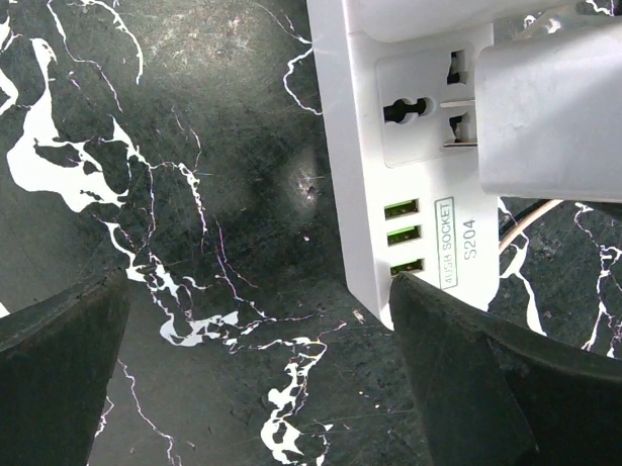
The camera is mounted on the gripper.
From the camera's viewpoint, on which side of the white plastic power strip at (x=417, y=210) is the white charger plug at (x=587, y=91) located: left or right? Return JSON. -> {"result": "right"}
Suppose the white plastic power strip moved straight down the image without any sideways drift. Would it end up in the right half of the frame? Return JSON. -> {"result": "yes"}
In a nearest-first ordering of the white charger plug and the white plastic power strip by distance from the camera, would placing the white plastic power strip second be correct or wrong? Return JSON. -> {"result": "correct"}
If a fog effect that thickens with distance were added to this image, which of the white plastic power strip or the white charger plug would look more washed out? Return JSON. -> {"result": "the white plastic power strip"}
Measured horizontally, which side edge of the photo is a longer distance from the white charger plug: left or right? Return JSON. -> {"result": "left"}
